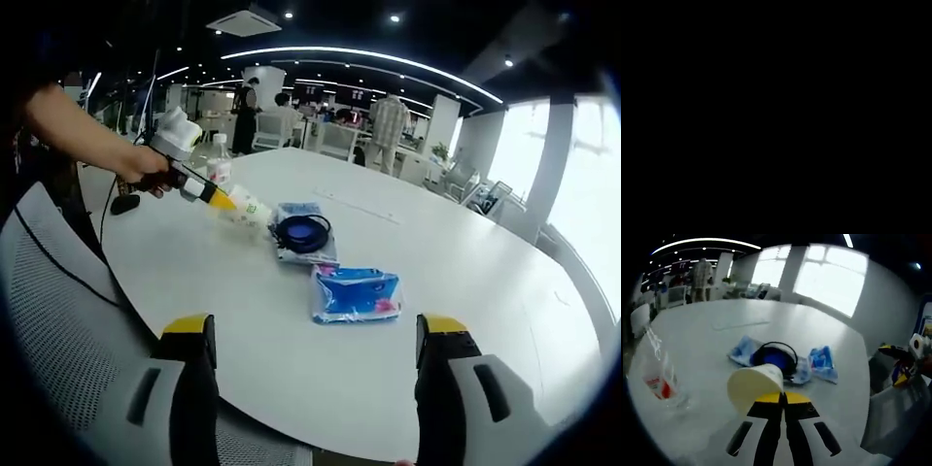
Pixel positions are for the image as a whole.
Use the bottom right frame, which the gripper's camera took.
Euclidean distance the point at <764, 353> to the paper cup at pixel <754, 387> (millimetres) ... 169
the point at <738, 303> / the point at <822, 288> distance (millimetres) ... 2197
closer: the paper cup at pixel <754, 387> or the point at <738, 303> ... paper cup at pixel <754, 387>
